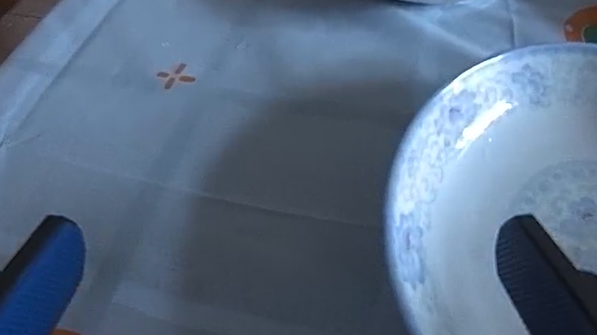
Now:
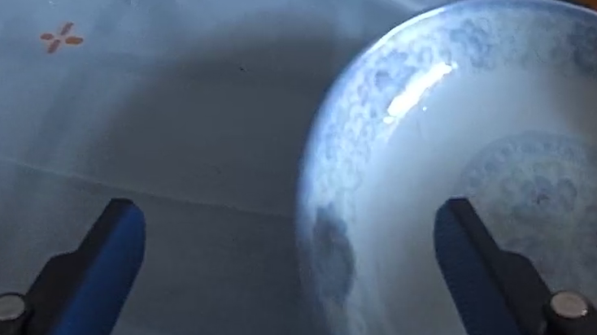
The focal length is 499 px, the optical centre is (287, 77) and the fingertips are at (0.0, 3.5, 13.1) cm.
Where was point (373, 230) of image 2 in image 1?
[444, 235]
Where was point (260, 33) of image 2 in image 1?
[350, 76]
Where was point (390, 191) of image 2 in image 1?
[459, 205]
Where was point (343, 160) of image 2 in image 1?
[421, 179]
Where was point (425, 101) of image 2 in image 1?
[490, 132]
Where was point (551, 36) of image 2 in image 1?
out of view
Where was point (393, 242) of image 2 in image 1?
[460, 245]
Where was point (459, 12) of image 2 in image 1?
[520, 58]
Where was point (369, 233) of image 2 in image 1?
[441, 238]
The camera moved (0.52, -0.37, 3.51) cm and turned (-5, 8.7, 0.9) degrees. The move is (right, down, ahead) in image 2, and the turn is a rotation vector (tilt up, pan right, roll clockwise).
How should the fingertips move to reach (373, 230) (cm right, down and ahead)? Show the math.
In image 1: (444, 235)
Lens distortion: too large to triangulate
Depth: about 13.8 cm
Right of the camera: about 2.5 cm
Down from the camera: about 4.4 cm
From the fingertips = (right, down, depth) - fingertips = (2.5, 4.4, 13.8) - (0.0, 3.5, 13.1) = (2.5, 0.9, 0.7) cm
Between the fingers? maybe
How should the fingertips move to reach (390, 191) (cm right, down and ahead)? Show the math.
In image 1: (459, 205)
Lens distortion: too large to triangulate
Depth: about 14.8 cm
Right of the camera: about 3.2 cm
Down from the camera: about 3.5 cm
From the fingertips = (right, down, depth) - fingertips = (3.2, 3.5, 14.8) - (0.0, 3.5, 13.1) = (3.2, 0.0, 1.7) cm
Between the fingers? no
